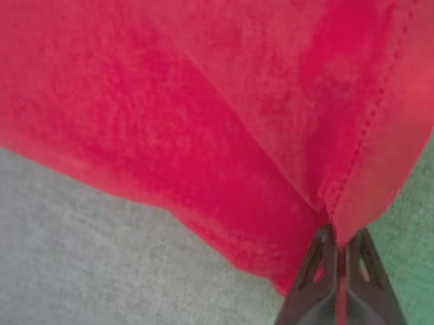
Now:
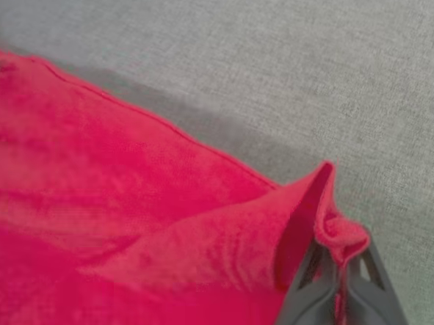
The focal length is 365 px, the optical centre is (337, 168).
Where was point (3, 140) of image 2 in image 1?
out of view
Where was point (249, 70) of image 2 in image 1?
out of view
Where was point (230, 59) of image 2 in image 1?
out of view
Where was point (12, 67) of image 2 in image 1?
out of view
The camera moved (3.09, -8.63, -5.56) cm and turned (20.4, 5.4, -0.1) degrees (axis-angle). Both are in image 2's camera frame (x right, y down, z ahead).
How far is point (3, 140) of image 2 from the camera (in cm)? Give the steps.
In image 1: out of view, so can't triangulate
Depth by eye ≈ 17.5 cm
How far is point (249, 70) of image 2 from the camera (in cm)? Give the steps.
In image 1: out of view, so can't triangulate
Depth by eye ≈ 20.3 cm
